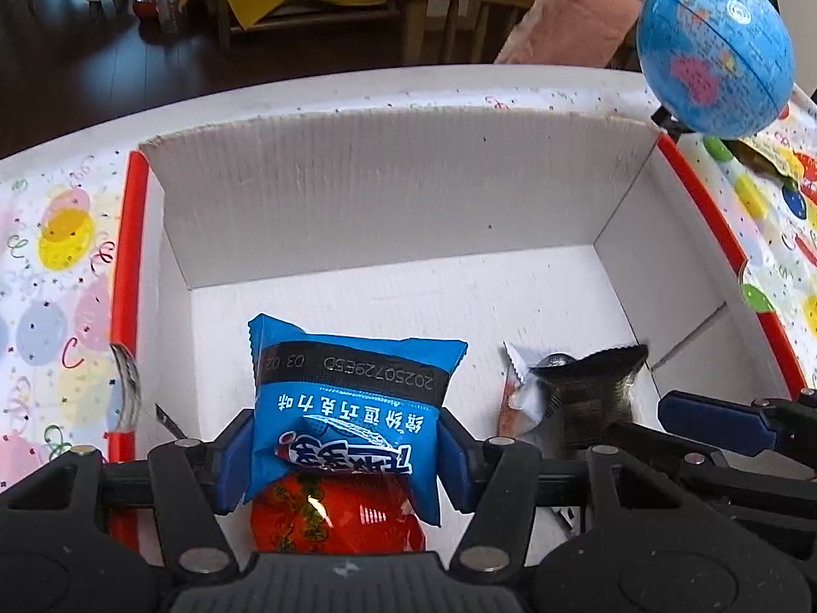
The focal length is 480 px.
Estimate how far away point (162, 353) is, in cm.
17.9
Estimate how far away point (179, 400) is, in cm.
19.2
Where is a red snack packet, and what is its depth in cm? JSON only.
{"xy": [305, 511], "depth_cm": 14.9}
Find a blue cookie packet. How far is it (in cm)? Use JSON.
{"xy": [337, 402], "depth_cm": 12.9}
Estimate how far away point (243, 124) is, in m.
0.186
